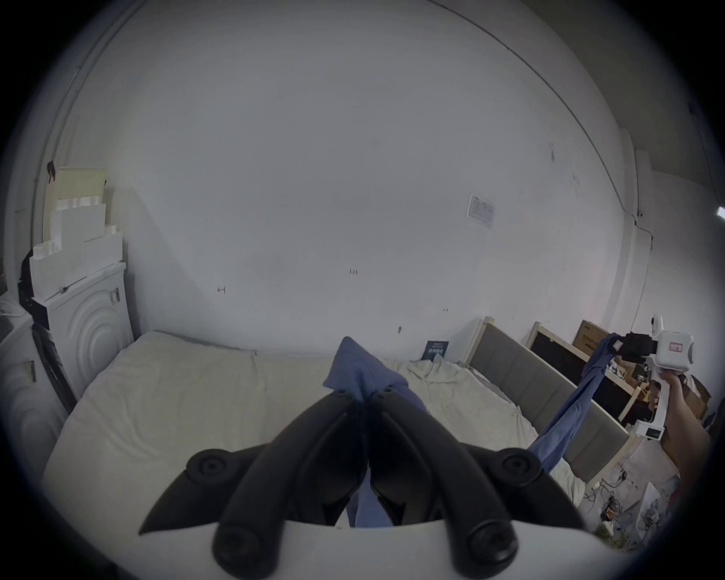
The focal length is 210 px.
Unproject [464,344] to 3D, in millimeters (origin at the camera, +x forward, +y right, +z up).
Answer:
(1385, 719, -384)

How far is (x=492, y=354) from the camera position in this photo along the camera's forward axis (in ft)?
3.745

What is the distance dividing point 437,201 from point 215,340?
1.409m

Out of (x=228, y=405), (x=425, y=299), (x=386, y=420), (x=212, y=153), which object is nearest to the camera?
(x=386, y=420)

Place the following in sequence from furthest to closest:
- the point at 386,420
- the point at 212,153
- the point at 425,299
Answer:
the point at 425,299 → the point at 212,153 → the point at 386,420

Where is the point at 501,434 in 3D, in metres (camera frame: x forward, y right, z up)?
(0.685, 0.621, -0.644)

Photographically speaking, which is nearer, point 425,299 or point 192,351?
point 192,351

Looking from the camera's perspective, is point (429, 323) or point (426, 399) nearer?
point (426, 399)

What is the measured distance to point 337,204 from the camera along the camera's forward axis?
3.046ft

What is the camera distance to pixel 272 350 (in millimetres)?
1074

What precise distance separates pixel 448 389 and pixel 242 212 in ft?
4.388

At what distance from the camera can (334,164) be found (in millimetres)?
865

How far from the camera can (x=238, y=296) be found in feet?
3.121

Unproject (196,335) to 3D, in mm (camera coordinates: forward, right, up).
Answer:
(946, -919, -246)

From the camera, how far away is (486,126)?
0.922 meters

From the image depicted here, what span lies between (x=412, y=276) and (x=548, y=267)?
136.7cm

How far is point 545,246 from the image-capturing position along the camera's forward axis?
4.317ft

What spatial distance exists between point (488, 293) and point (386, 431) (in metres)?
1.482

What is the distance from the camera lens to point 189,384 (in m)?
0.605

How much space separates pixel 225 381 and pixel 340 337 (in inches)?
24.51

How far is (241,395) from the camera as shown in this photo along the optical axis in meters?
0.673

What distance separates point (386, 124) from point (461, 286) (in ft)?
3.279

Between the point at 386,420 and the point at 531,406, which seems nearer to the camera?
the point at 386,420
